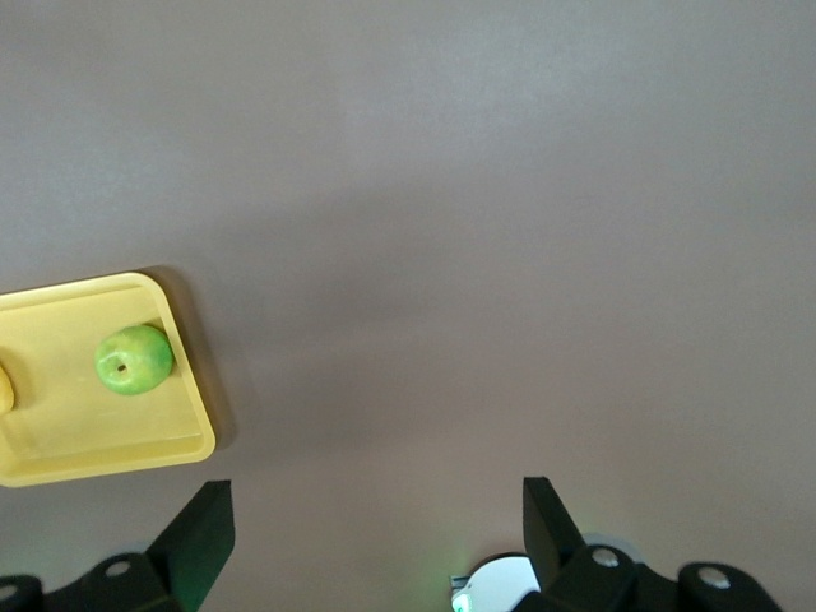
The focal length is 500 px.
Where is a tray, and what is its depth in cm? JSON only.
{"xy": [77, 440], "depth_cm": 67.8}
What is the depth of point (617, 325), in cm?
60.3
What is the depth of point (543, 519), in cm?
12.3
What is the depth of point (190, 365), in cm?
63.7
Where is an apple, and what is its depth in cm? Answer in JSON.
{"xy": [133, 360], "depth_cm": 56.2}
